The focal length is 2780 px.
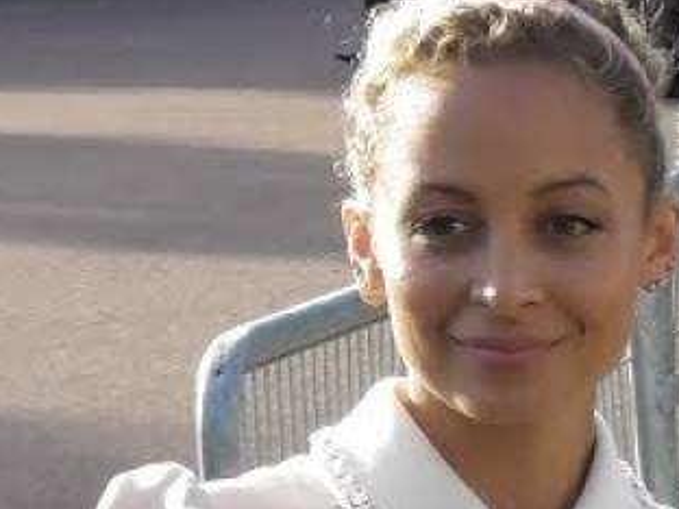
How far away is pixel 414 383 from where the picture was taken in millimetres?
2219

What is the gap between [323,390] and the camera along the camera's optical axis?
9.59ft

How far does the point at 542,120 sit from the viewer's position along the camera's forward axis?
2.15 meters

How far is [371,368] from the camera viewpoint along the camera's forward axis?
298 centimetres

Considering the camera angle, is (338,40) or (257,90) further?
(338,40)

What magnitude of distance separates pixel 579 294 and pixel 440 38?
232 millimetres

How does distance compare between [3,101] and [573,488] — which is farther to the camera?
[3,101]

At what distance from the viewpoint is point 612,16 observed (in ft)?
7.53

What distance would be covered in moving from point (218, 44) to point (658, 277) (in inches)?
756

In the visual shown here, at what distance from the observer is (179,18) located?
2495cm

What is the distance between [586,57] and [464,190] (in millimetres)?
163

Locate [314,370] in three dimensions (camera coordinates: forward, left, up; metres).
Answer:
(2.91, 0.03, -0.12)

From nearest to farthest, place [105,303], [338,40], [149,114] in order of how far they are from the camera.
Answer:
1. [105,303]
2. [149,114]
3. [338,40]

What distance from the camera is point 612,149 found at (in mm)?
2190

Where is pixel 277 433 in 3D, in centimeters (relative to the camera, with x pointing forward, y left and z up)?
(282, 6, -18)

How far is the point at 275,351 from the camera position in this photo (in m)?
2.79

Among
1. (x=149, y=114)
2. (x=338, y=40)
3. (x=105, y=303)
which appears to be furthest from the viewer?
(x=338, y=40)

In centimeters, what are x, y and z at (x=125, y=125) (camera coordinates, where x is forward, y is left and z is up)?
(1531, 118, 71)

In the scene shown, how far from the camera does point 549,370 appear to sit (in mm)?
2135

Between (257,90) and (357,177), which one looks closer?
(357,177)

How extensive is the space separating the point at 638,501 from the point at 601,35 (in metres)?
0.38

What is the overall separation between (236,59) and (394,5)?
17.6 m

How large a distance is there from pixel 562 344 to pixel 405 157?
0.62 ft
